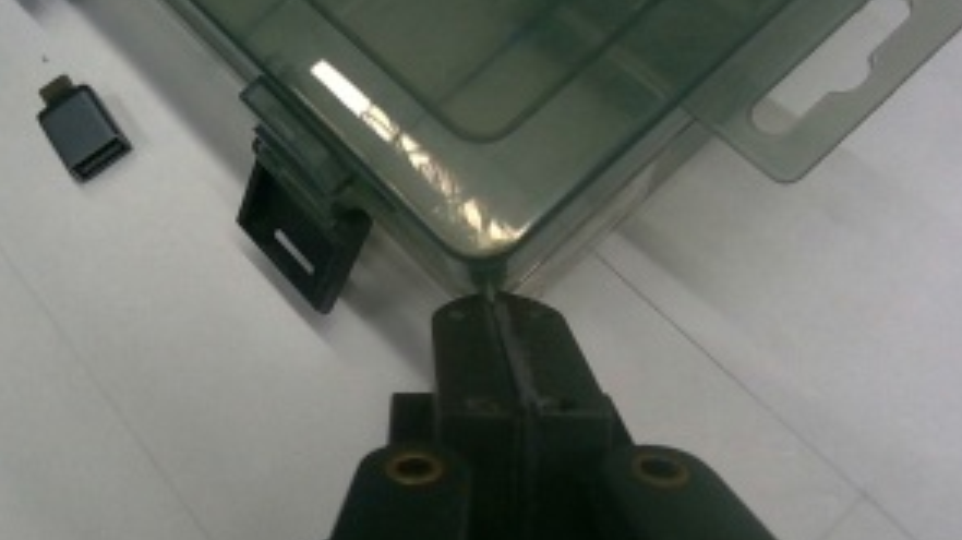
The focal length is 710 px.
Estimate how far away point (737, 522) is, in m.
0.06
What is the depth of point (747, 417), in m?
0.13
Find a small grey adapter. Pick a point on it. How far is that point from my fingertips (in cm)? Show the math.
Where the fingertips would meet: pixel (483, 361), depth ≈ 11.2 cm
Small grey adapter: pixel (83, 135), depth ≈ 16.1 cm
Ahead = object depth - fingertip depth = 16.1 - 11.2 = 4.9 cm
Right of the fingertips ≈ -8.7 cm
Down from the fingertips ≈ -4.8 cm
Straight-line distance = √(ahead² + right² + down²) = √(4.9² + (-8.7)² + (-4.8)²) = 11.1 cm
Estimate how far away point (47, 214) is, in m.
0.16
